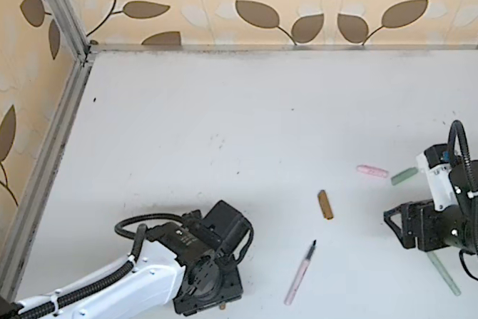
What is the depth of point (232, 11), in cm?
117.9
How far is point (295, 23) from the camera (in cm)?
120.8
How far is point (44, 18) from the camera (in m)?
1.124
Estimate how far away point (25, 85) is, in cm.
103.8
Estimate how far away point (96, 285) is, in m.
0.502
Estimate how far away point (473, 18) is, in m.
1.193
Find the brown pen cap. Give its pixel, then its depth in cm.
(327, 209), 96.4 cm
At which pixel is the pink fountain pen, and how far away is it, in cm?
(299, 277), 88.3 cm
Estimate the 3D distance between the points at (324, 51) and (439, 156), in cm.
54.9
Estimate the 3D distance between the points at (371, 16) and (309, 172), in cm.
40.3
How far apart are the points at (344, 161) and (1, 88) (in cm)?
65.1
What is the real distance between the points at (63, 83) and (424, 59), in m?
0.841
